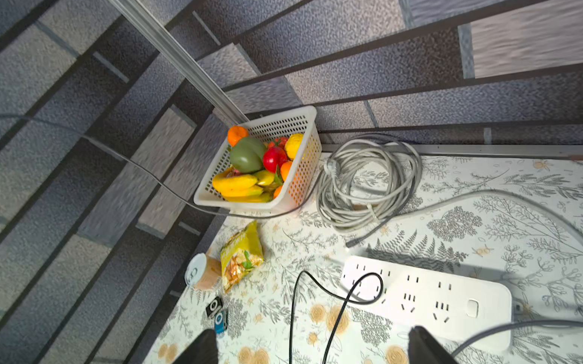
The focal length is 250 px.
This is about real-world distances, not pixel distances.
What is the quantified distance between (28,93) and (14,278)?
13.54 inches

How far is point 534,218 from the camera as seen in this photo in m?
0.318

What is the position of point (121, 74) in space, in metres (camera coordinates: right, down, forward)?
(-0.397, -0.232, 0.640)

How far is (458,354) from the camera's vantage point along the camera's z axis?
0.956 feet

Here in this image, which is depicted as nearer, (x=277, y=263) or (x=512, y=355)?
(x=512, y=355)

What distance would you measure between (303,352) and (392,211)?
0.275 m

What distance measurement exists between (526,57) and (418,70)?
13.6 centimetres

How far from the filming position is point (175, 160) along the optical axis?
2.398 feet

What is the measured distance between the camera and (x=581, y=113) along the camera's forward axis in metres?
0.324

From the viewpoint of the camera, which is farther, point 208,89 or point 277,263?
point 208,89

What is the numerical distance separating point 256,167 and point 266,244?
18.9 centimetres

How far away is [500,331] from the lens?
26.0cm

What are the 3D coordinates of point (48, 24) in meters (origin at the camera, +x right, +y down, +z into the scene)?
(-0.479, -0.289, 0.557)

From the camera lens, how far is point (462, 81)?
0.379 m

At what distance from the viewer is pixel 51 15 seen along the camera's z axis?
560 mm

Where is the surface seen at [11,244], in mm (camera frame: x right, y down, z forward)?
(-550, 117, 535)

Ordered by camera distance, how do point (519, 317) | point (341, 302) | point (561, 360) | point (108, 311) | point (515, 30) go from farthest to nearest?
point (108, 311), point (341, 302), point (515, 30), point (519, 317), point (561, 360)

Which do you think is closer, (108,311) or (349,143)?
(349,143)

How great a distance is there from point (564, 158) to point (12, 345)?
41.21 inches

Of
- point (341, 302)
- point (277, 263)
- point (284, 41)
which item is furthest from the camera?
point (277, 263)

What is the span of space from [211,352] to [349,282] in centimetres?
35.1

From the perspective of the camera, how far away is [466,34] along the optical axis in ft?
1.090

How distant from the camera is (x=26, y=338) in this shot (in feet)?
1.825
